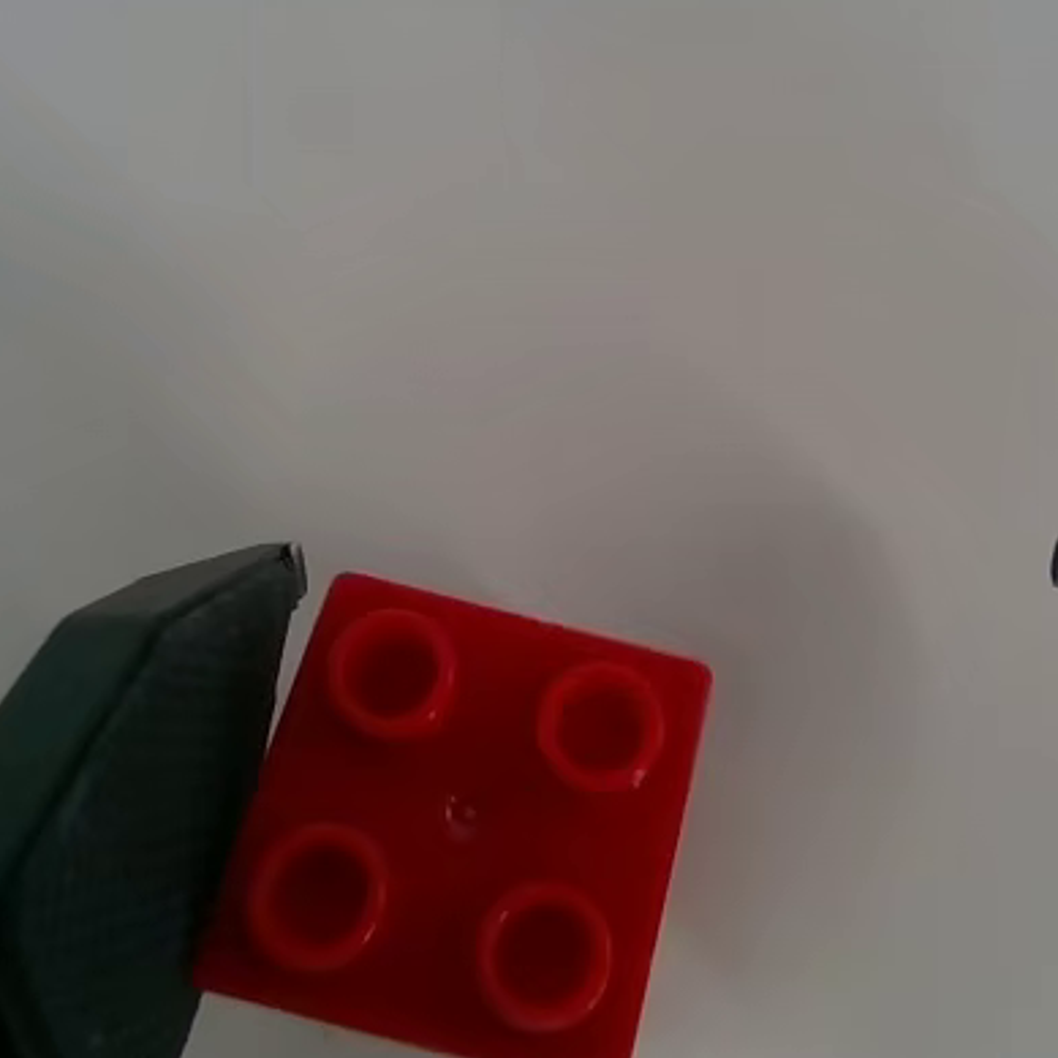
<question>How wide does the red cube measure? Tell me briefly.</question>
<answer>roughly 3.3 cm</answer>
